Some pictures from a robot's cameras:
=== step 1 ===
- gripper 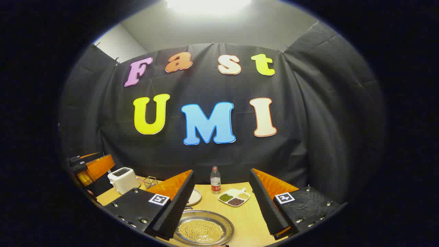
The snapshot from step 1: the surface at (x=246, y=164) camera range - 28.0 inches.
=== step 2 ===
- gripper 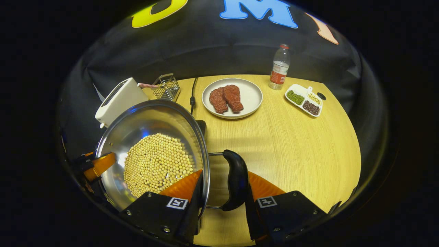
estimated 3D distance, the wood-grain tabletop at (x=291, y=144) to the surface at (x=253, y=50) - 17.6 inches.
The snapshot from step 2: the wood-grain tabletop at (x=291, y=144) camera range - 10.3 inches.
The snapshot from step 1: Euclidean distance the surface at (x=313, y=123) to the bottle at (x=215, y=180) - 31.0 inches.
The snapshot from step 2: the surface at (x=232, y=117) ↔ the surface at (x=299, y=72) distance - 19.5 inches.
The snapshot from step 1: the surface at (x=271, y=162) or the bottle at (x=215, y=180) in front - The bottle at (x=215, y=180).
